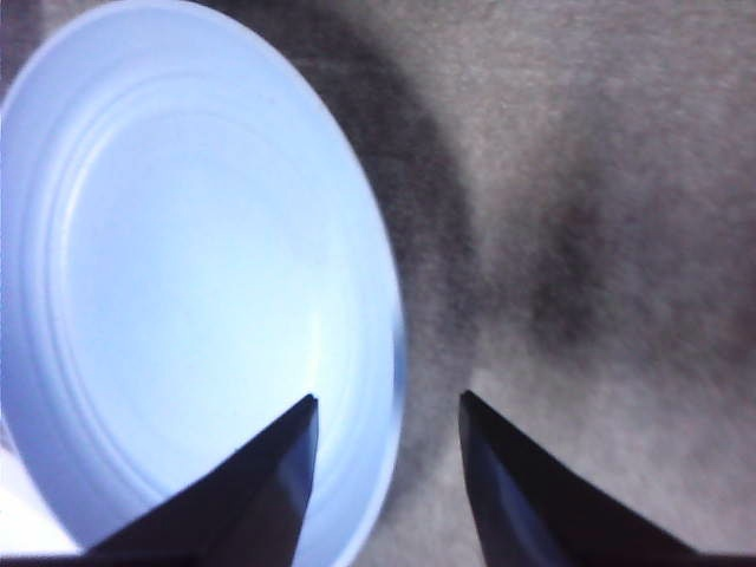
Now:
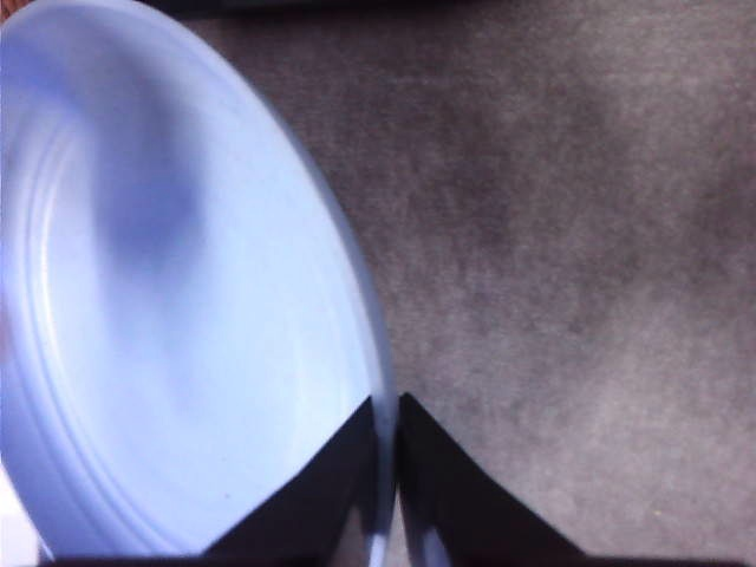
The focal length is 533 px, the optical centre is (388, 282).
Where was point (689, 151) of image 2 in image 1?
[610, 168]
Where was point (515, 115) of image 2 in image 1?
[421, 112]
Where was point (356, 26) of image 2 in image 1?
out of view
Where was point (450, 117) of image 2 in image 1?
[350, 110]
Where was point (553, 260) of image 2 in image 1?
[459, 284]
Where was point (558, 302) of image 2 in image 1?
[463, 332]
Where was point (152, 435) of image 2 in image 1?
out of view
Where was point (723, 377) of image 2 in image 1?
[638, 427]
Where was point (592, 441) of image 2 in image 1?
hidden
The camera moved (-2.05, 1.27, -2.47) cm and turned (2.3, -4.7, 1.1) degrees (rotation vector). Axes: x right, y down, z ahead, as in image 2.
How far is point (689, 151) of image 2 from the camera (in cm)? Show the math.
In image 1: (610, 168)
Lens distortion: small
With the camera's turn undone = (610, 168) rotated by (-2.3, 4.7, -1.1) degrees = (659, 181)
Shift in x = 659 − 689 = -30 px
Pixels from centre = 659 − 388 = 271 px
Depth = (focal length × move right − pixels from centre × move ahead) ÷ shift = (533 × (-2.05) − 271 × (-2.47)) ÷ (-30) = (-1092.65 − (-669.37)) ÷ (-30) = -423.28 ÷ (-30) = 14.1 cm
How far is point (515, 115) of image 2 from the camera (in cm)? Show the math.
In image 1: (421, 112)
Lens distortion: small
With the camera's turn undone = (421, 112) rotated by (-2.3, 4.7, -1.1) degrees = (461, 133)
Shift in x = 461 − 515 = -54 px
Pixels from centre = 461 − 388 = 73 px
Depth = (focal length × move right − pixels from centre × move ahead) ÷ shift = (533 × (-2.05) − 73 × (-2.47)) ÷ (-54) = (-1092.65 − (-180.31)) ÷ (-54) = -912.34 ÷ (-54) = 16.9 cm
